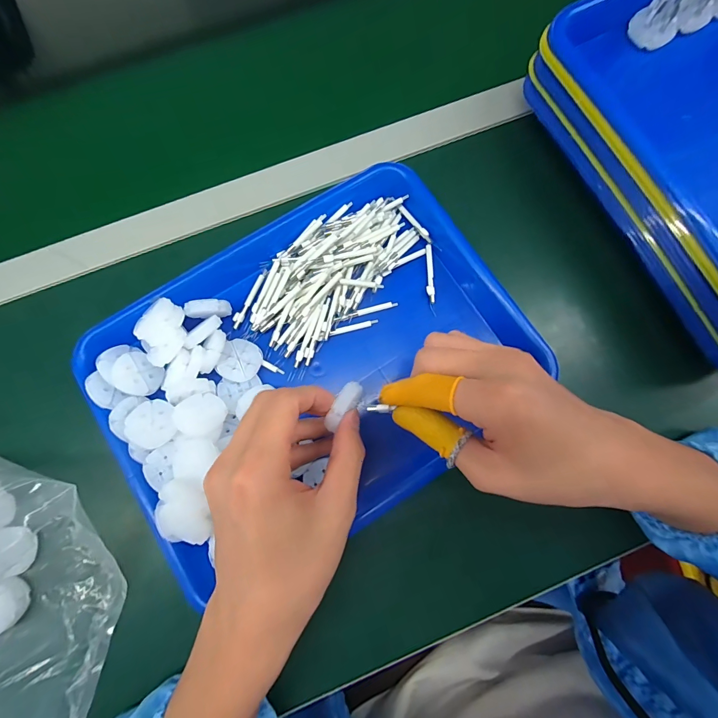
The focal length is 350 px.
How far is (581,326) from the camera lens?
320 mm

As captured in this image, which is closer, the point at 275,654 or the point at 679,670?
the point at 275,654

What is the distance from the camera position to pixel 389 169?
12.15 inches

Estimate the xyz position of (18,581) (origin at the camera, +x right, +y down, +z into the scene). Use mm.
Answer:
(-264, 173, 273)

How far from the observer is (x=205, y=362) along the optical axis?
0.900 feet

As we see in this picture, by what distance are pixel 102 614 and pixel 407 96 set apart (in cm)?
125.9

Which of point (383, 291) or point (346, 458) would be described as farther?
point (383, 291)

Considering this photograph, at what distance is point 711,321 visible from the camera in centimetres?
27.1

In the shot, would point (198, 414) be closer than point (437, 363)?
No

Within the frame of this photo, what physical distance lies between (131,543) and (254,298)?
0.718 ft

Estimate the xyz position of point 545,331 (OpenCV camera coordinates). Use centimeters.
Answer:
(17.0, -2.5, 32.1)

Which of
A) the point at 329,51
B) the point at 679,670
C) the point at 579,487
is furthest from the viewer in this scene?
the point at 329,51

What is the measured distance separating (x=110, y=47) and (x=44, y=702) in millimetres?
1533

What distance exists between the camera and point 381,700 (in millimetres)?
364

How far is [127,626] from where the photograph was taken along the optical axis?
0.276 metres

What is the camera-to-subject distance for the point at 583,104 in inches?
11.08

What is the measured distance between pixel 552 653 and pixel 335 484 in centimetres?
32.7

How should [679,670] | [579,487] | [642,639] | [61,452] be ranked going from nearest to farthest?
[579,487]
[679,670]
[642,639]
[61,452]

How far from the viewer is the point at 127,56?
1114 mm

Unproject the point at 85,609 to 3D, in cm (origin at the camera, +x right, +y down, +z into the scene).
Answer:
(-21.1, 19.3, 27.0)

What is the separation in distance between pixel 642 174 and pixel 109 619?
0.530 meters

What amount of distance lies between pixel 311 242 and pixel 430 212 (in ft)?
0.357

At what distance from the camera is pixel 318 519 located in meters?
0.191
